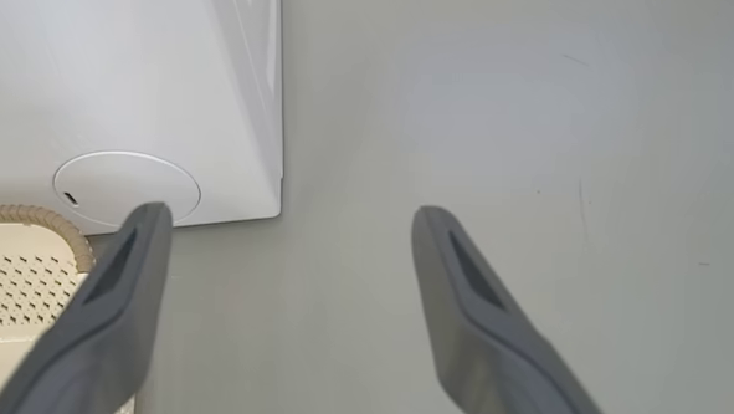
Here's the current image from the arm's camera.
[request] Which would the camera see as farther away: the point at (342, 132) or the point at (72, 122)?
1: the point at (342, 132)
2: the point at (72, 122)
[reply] 1
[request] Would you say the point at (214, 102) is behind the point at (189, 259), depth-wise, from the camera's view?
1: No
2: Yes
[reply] 1
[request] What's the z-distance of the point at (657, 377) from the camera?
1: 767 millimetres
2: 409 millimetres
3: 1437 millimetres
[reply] 2
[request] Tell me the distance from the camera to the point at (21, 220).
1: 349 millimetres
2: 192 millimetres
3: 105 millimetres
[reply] 1
